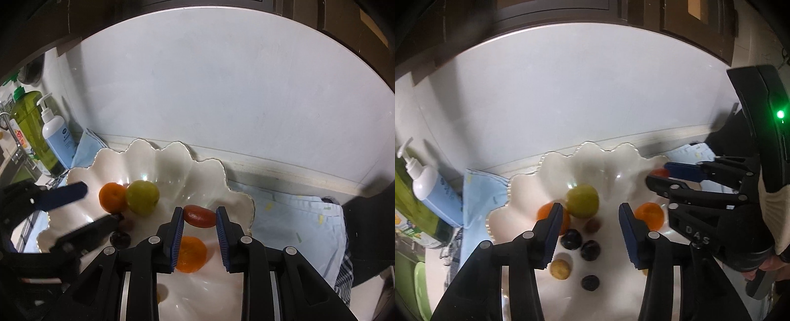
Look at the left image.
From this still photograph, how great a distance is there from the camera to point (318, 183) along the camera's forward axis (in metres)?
0.19

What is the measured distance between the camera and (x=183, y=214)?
11.5cm

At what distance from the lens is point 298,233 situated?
173 mm

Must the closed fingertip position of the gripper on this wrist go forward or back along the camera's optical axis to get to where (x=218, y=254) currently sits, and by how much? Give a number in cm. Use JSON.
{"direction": "forward", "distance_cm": 2.2}

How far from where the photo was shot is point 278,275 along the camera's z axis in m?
0.06

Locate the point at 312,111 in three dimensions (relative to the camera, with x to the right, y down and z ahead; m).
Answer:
(0.128, -0.067, 0.130)

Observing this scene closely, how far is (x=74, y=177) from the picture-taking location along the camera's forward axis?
0.17 meters

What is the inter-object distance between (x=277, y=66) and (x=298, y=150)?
0.382 feet

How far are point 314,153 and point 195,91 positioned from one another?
18.0cm

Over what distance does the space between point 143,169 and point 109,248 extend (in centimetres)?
16.2

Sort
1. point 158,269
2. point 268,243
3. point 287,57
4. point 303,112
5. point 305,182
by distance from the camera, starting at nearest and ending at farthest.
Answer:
1. point 158,269
2. point 287,57
3. point 303,112
4. point 268,243
5. point 305,182

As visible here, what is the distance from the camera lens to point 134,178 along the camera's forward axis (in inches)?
8.65

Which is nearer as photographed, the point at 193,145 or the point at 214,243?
the point at 214,243

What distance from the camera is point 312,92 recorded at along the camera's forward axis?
4.48 inches

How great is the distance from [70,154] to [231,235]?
34.3cm

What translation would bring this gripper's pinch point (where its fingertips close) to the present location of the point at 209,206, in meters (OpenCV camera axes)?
(0.011, 0.008, 0.054)

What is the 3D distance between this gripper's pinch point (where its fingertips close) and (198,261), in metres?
0.06

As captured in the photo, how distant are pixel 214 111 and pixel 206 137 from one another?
0.04 metres

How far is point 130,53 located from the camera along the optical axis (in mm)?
127

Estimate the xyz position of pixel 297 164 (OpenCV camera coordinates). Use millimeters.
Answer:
(147, -7, 195)

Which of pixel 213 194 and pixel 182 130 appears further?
pixel 182 130

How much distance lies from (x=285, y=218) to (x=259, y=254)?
0.537 ft

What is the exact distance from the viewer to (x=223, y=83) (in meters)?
0.14

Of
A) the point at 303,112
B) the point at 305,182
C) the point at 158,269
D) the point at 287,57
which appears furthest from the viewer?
the point at 305,182

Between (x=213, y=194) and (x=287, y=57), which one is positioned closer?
(x=287, y=57)

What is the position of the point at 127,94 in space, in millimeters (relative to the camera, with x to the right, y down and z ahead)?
(-98, -103, 173)

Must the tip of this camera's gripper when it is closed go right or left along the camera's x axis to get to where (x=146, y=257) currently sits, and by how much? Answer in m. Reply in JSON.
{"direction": "left", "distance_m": 0.027}
